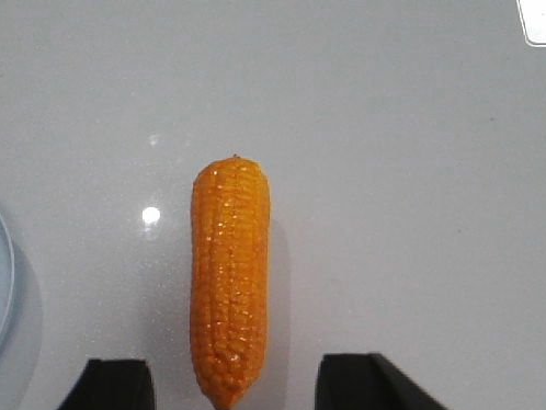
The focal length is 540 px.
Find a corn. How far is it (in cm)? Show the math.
Location: (231, 191)
Opposite edges: (228, 409), (230, 158)
Size in pixels = sqrt((230 - 228)**2 + (409 - 158)**2) = 251 px
Physical size ~ 13.2 cm
Distance from the camera = focal length * physical size / size in pixels = 540 * 13.2 / 251 = 28.4 cm
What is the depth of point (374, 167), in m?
0.338
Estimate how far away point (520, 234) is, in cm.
31.1
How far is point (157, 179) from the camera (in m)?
0.348
